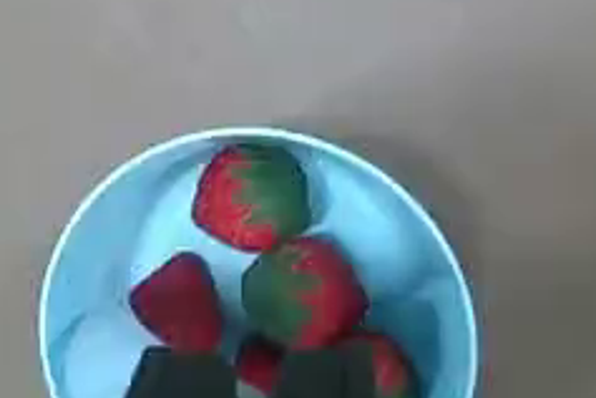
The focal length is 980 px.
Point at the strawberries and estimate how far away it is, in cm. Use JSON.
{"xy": [255, 195], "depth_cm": 26.8}
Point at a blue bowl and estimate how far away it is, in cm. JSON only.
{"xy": [79, 278], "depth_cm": 27.6}
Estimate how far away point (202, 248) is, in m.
0.302
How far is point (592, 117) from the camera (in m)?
0.295
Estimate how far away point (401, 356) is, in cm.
28.0
